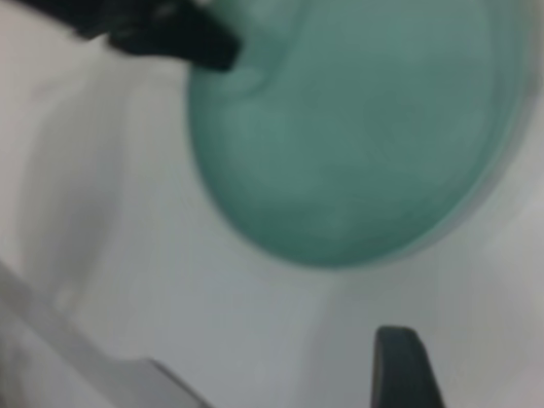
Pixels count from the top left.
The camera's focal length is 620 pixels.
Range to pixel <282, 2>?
39.5cm.

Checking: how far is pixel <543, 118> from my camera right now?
29.7cm.

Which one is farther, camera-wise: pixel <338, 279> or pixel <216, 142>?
Pixel <216, 142>.

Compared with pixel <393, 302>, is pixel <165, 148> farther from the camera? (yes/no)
Yes.

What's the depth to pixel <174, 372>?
42.2cm.

